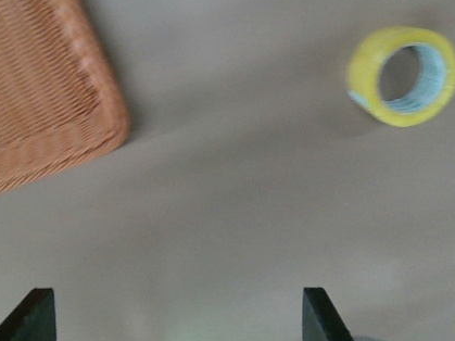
How far ahead along the tool axis is the tape from the TCP?
1: 33.3 centimeters 2: 19.4 centimeters
-> 1
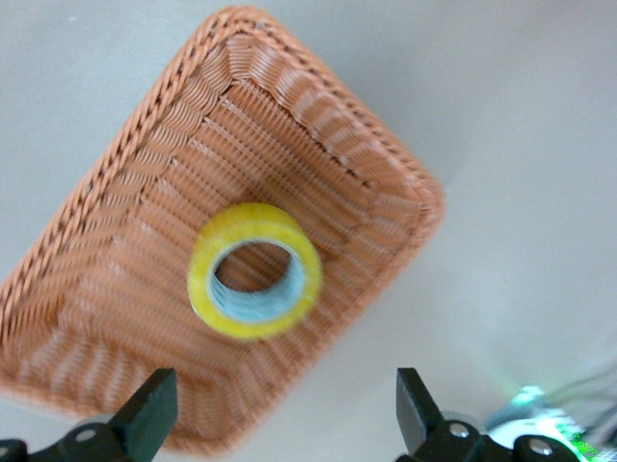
How far ahead along the tool axis is the tape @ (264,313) from the TCP?
1: 31.8 centimeters 2: 9.5 centimeters 3: 17.4 centimeters 4: 58.2 centimeters
-> 3
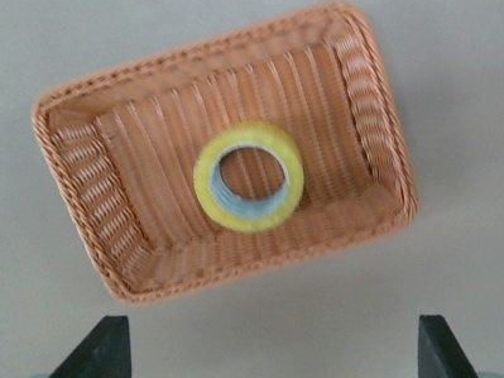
How far ahead along the tool axis is the tape from the TCP?
1: 74.5 centimeters 2: 34.9 centimeters 3: 7.6 centimeters 4: 16.3 centimeters
-> 2
